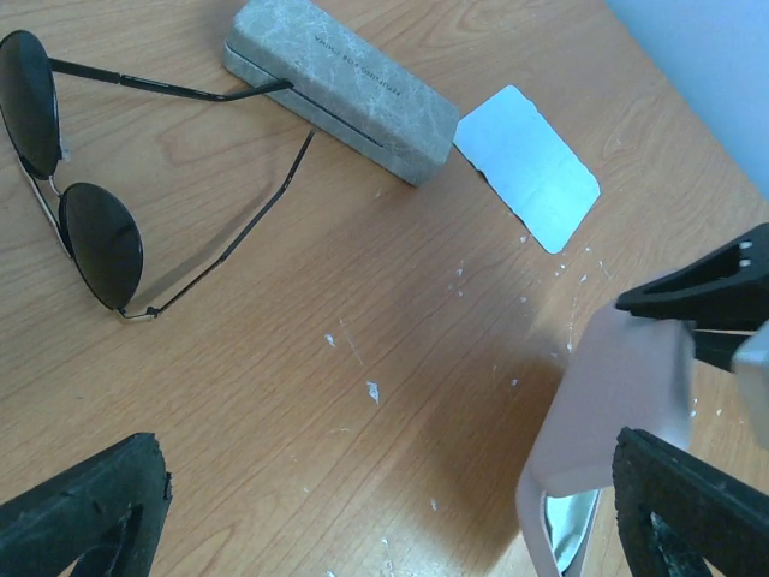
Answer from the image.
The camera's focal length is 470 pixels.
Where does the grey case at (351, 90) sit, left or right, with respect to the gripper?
left
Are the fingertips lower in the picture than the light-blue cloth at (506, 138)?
yes
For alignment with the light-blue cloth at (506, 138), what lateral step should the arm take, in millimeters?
right: 109 millimeters
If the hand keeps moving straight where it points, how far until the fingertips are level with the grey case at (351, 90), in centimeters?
25.7 centimeters
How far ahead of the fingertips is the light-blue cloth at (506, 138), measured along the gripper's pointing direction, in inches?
14.8 inches
